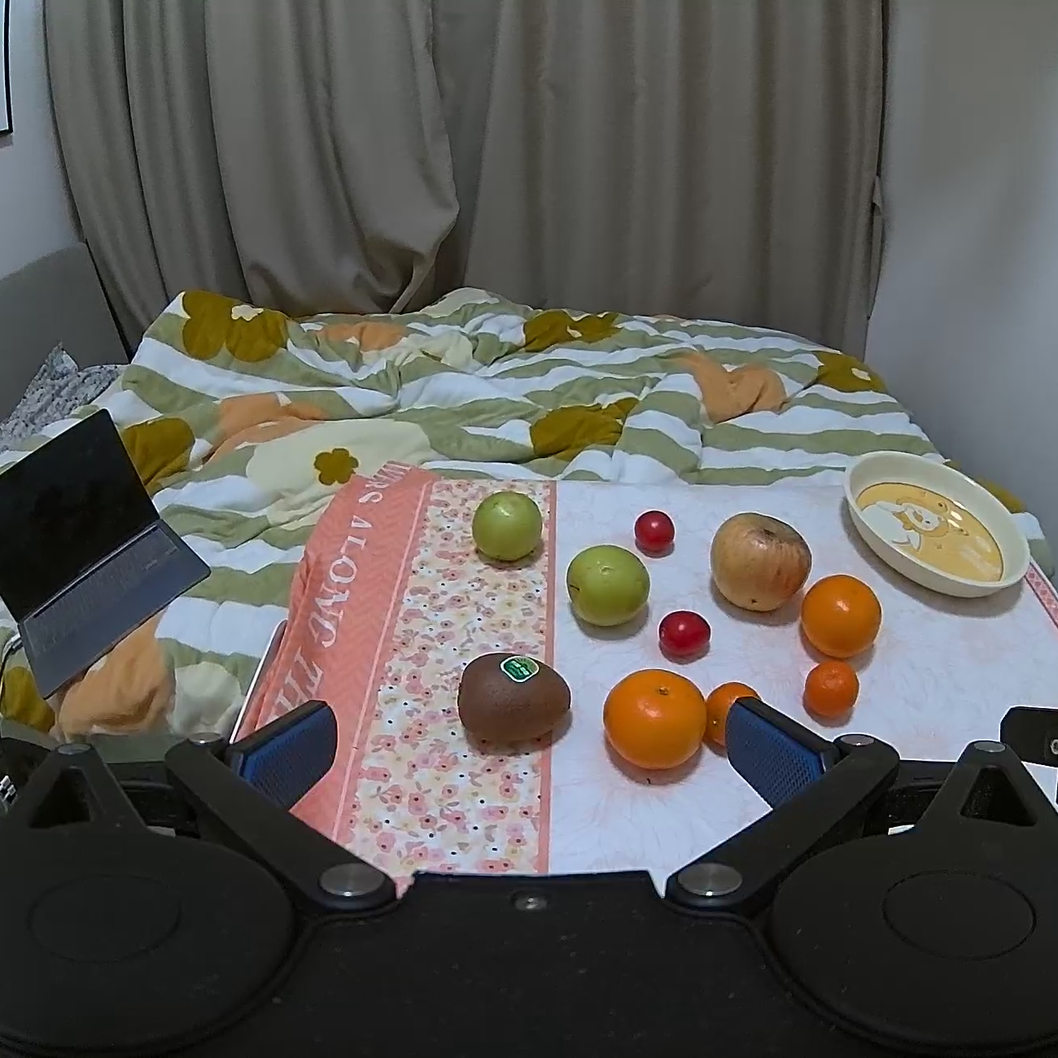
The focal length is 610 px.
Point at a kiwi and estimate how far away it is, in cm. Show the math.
Pixel: (511, 696)
Edge pixels: (457, 697), (570, 697)
Apparent span = 570 − 457 = 113 px
Real span ≈ 6.3 cm
Distance = focal length × real span ÷ apparent span = 610 × 6.3 ÷ 113 = 34.0 cm
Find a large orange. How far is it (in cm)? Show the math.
Pixel: (655, 714)
Edge pixels: (603, 719), (706, 719)
Apparent span = 706 − 603 = 103 px
Real span ≈ 5.6 cm
Distance = focal length × real span ÷ apparent span = 610 × 5.6 ÷ 103 = 33.2 cm
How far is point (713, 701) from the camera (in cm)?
32.9
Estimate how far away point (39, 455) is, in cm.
66.2
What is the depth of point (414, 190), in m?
1.18
